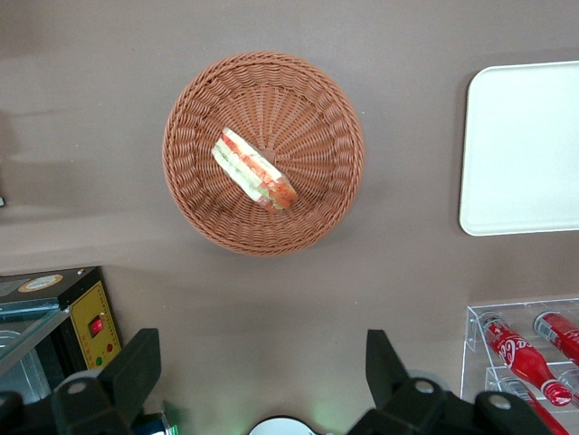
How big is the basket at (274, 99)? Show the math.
True span ~ 28.9 cm
Edges: (192, 82), (335, 225)
Span in the image = sqrt((335 - 192)**2 + (225 - 82)**2) = 202 px
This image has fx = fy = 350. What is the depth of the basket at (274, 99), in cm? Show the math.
Depth = focal length * true span / span in the image = 350 * 28.9 / 202 = 50.1 cm
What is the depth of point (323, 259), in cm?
61.2
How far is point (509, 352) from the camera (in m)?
0.548
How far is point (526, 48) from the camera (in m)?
0.518
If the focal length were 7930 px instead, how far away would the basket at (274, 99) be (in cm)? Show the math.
Depth = focal length * true span / span in the image = 7930 * 28.9 / 202 = 1134.5 cm
